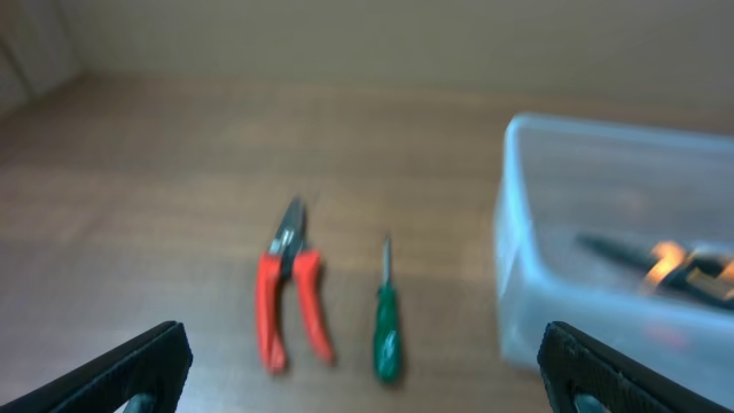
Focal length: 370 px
Operator: Is the container at <625, 182> beyond where the jaws end up after a 100 millimetres advance along their pointing direction? Yes or no?
Robot: Yes
Operator: Is the screwdriver at <385, 349> beyond where the jaws end up after a 50 millimetres advance along their pointing direction? Yes or no?
Robot: Yes
Operator: Is the pliers at <289, 262> beyond where the jaws end up after a 300 millimetres advance along their pointing direction? Yes or no?
Robot: No
Operator: For alignment with the screwdriver at <385, 349>, is a left correction of the hand required? Yes or no?
Robot: No
Operator: Which side of the fingers is the container at <625, 182> on, and how far over?
Robot: Right 227 millimetres
Operator: Left/right offset of the pliers at <289, 262> with respect to the end effector?
Robot: Left 64 millimetres
